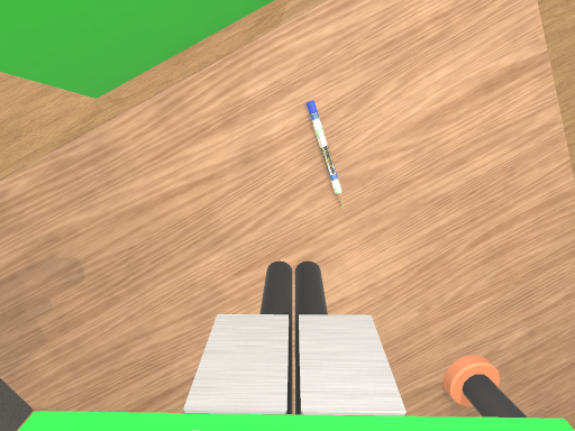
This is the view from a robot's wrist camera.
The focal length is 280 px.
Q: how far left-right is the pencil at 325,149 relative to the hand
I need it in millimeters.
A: Right 40 millimeters.
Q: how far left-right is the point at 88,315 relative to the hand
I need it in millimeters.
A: Left 282 millimeters.
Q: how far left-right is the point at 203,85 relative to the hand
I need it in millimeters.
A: Left 107 millimeters.
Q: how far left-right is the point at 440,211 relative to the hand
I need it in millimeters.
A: Right 214 millimeters.
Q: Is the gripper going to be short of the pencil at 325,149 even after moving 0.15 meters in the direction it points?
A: Yes.
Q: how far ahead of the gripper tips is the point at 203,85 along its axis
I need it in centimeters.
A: 26.9 centimeters.
